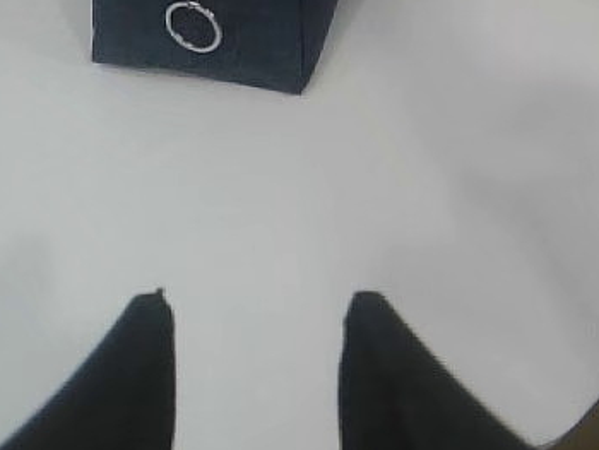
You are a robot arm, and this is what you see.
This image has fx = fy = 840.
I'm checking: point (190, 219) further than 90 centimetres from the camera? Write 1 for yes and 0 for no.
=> 0
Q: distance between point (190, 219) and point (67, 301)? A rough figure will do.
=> About 7 centimetres
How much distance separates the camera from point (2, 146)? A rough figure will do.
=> About 42 centimetres
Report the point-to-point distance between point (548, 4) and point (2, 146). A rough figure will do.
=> About 32 centimetres
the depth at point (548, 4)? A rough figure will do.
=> About 50 centimetres
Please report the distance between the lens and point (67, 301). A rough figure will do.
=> About 38 centimetres
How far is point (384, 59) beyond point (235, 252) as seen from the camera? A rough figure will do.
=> About 7 centimetres
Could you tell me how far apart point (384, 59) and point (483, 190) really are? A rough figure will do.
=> About 10 centimetres
